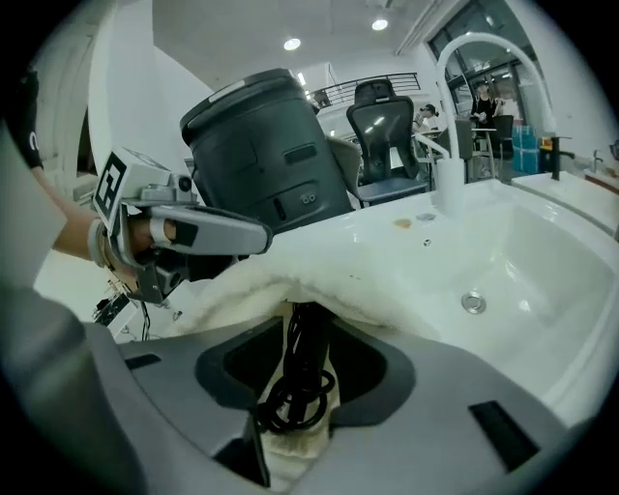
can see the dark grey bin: 1
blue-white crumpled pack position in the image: No blue-white crumpled pack visible
